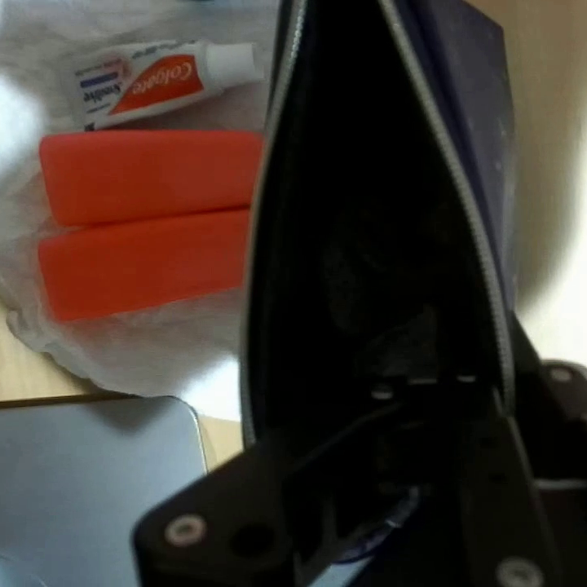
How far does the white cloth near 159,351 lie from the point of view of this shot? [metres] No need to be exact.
0.30 metres
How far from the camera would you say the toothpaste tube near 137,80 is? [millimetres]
270 millimetres
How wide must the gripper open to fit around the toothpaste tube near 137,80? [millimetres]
31 millimetres
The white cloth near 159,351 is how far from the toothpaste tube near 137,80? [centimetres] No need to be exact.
13 centimetres
